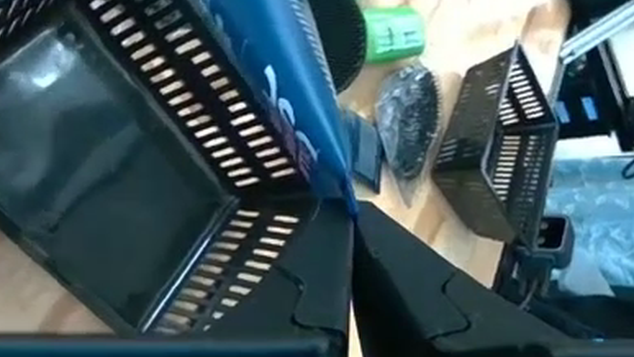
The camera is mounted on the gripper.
Quick one: the surface at (629, 221) nearer the lens than the dark blue tube at (259, 22)? no
Report the depth value at the surface at (284, 333). (in cm) Round it. ~6 centimetres
When you look at this photo, can you tell me which of the two, the surface at (343, 22) or the surface at (262, 131), is positioned farther away from the camera that took it? the surface at (343, 22)
Who's closer to the camera, the surface at (384, 7) or the surface at (36, 156)? the surface at (36, 156)
